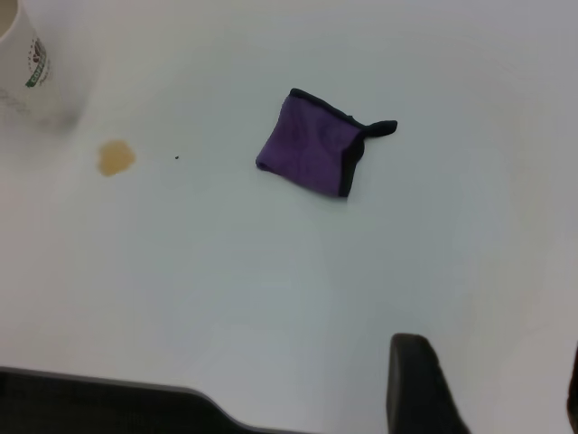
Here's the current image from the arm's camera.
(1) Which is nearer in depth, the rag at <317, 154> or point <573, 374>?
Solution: Point <573, 374>
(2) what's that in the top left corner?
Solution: a white cup with a green logo
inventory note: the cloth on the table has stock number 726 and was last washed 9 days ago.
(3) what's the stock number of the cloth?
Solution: the cloth's stock number is 726.
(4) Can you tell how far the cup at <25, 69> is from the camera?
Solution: 522 mm
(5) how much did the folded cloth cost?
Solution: i can't tell what the cloth cost just from the photo.
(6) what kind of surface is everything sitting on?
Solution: it's a plain, smooth white surface, like a tabletop.
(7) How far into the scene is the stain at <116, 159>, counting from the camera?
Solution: 595 mm
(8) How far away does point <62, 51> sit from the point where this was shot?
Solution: 675 mm
